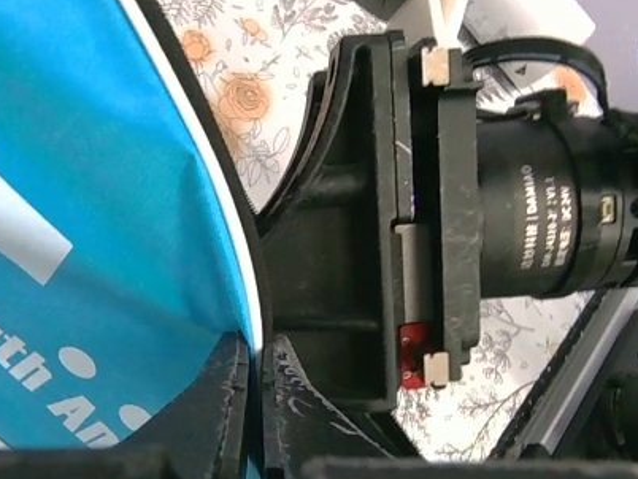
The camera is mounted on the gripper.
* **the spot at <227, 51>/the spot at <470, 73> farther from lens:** the spot at <227, 51>
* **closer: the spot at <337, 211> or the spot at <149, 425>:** the spot at <149, 425>
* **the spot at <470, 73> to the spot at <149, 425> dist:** 11.6 centimeters
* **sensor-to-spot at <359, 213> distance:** 17.1 centimeters
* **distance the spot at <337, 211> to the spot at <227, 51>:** 21.5 centimeters
